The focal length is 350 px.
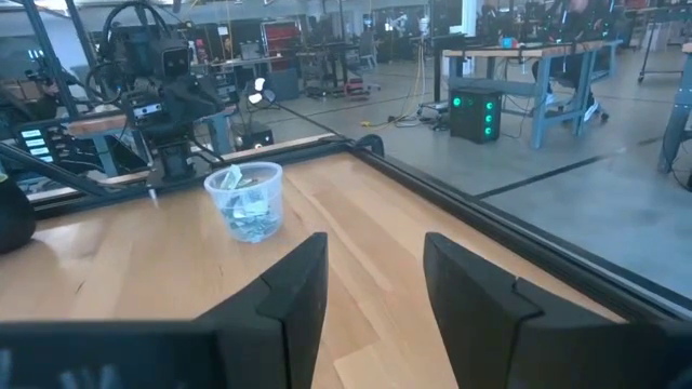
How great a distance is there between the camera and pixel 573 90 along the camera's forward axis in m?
3.21

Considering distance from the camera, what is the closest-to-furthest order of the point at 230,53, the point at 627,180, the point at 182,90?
the point at 182,90, the point at 627,180, the point at 230,53

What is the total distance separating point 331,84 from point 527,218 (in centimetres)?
355.8

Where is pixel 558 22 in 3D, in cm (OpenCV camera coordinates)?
(182.2, -145.2, 296.6)

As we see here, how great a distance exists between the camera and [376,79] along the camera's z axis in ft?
16.47

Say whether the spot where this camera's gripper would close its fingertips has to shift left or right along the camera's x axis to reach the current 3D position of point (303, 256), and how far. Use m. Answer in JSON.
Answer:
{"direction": "left", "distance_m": 0.020}

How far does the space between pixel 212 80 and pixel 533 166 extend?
265.7cm

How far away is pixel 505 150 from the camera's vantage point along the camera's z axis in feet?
9.94

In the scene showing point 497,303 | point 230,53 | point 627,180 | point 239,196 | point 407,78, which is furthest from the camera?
point 407,78

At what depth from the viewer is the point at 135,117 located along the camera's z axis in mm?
496

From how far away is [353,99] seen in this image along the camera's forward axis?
4.79 meters

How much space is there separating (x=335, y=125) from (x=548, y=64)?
6.651ft

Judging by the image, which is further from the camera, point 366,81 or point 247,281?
point 366,81

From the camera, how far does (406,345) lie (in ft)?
0.98

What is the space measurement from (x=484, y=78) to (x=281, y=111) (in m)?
2.51

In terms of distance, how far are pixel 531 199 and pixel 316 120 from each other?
251.3cm

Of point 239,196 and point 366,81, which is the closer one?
point 239,196

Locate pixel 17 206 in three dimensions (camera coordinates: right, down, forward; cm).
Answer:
(-49.2, 2.2, 52.7)

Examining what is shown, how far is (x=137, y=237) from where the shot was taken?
0.53 metres

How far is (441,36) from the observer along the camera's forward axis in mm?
3527

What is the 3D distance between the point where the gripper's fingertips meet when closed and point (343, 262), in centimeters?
31.8

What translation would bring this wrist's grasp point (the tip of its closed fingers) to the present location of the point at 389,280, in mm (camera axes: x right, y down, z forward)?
(39, 76, 273)

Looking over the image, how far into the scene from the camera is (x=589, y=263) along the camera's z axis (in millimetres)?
356

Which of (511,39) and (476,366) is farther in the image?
(511,39)

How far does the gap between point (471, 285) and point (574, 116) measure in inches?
148.03

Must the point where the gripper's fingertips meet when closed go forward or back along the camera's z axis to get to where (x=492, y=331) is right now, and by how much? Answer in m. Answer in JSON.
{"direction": "back", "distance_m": 0.040}

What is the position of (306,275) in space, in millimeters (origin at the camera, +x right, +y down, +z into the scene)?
(-8, 17, 74)
